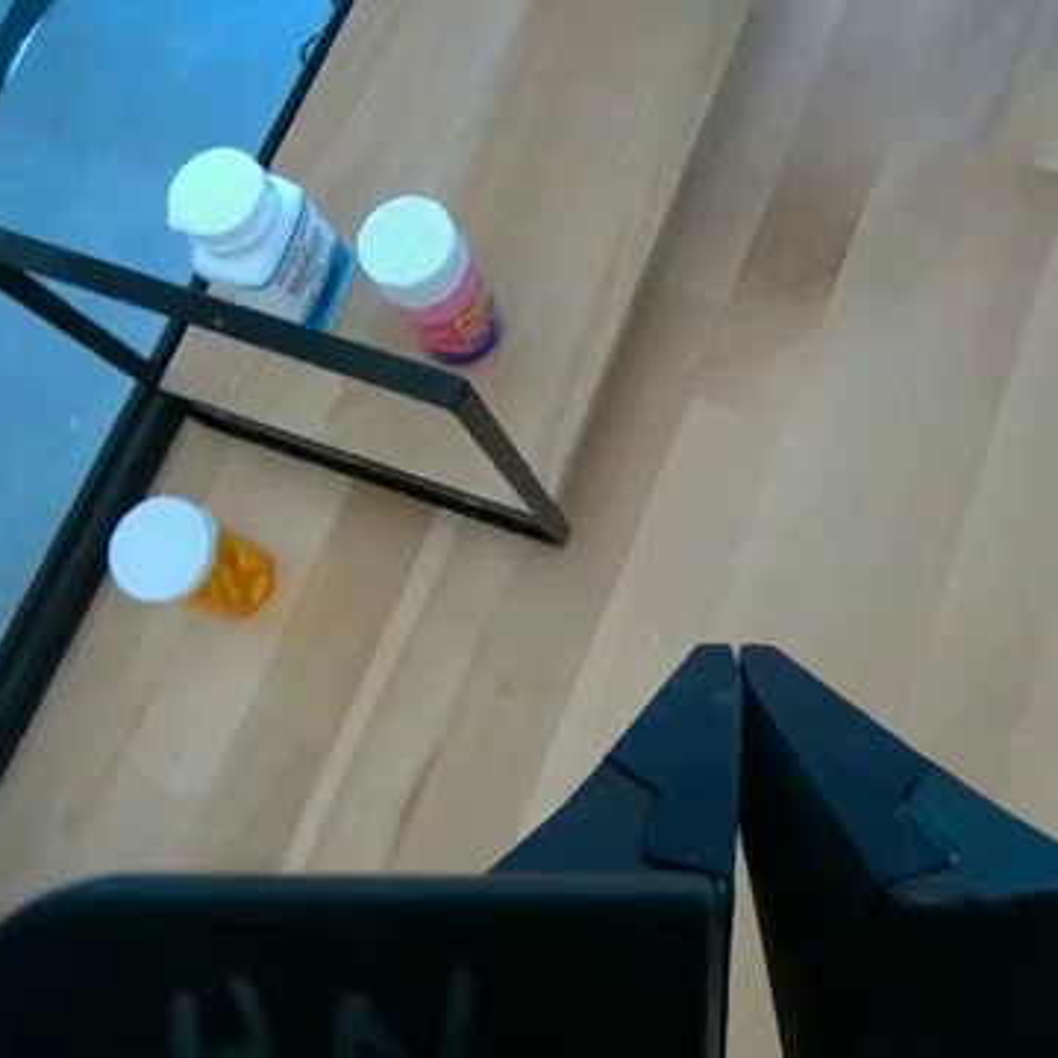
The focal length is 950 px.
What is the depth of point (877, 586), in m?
0.433
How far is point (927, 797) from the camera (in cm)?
7.0
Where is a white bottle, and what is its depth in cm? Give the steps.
Location: (265, 245)
Edge pixels: (170, 183), (339, 292)
Size in the image = √((339 - 170)² + (292 - 183)²) = 201 px
Physical size ≈ 7.9 cm
Distance = focal length × physical size / size in the image = 950 × 7.9 / 201 = 37.3 cm
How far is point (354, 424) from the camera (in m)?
0.427
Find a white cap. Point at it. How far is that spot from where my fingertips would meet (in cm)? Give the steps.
Where the fingertips would meet: pixel (729, 704), depth ≈ 11.0 cm
White cap: pixel (160, 553), depth ≈ 40.0 cm
Ahead = object depth - fingertip depth = 40.0 - 11.0 = 29.0 cm
Right of the fingertips ≈ -21.3 cm
Down from the fingertips ≈ -1.2 cm
Straight-line distance = √(ahead² + right² + down²) = √(29.0² + (-21.3)² + (-1.2)²) = 36.0 cm
